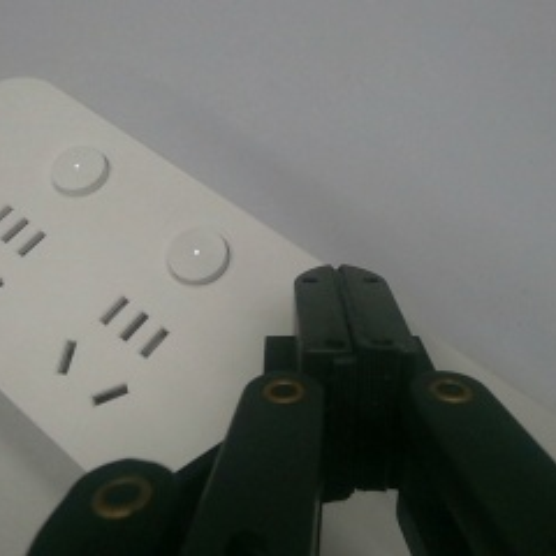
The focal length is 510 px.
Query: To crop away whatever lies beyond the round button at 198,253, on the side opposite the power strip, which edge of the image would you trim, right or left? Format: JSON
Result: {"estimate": "right"}
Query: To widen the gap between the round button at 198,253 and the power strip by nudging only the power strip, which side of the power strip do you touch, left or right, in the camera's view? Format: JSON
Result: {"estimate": "right"}
